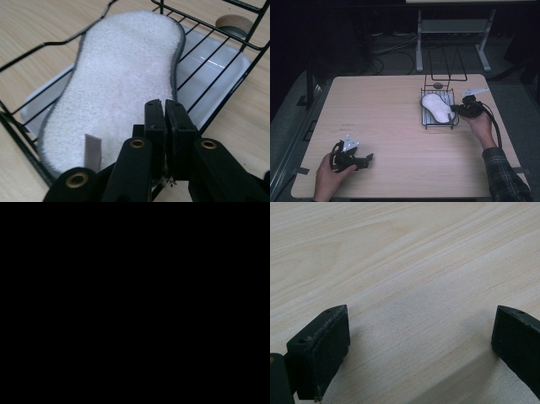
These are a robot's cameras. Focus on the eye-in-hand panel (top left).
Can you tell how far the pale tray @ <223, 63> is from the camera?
18.2 centimetres.
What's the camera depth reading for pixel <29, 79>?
21.7 centimetres.
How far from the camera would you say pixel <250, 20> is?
22.8 centimetres.
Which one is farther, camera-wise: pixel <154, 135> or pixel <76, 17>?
Pixel <76, 17>.
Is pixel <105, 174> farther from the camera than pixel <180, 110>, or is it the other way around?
Pixel <180, 110>.
